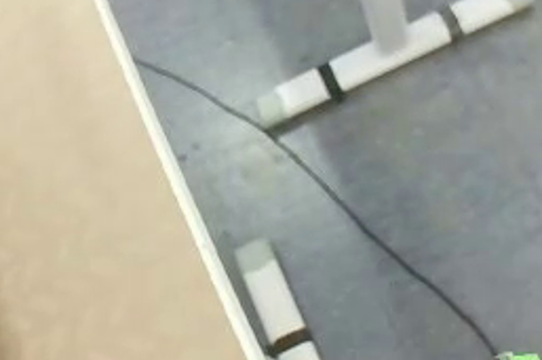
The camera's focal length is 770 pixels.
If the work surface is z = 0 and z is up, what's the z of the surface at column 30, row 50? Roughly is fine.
Relative to the work surface, the height of the surface at column 30, row 50 is 0 mm.

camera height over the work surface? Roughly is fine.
The lens's height over the work surface is 283 mm.

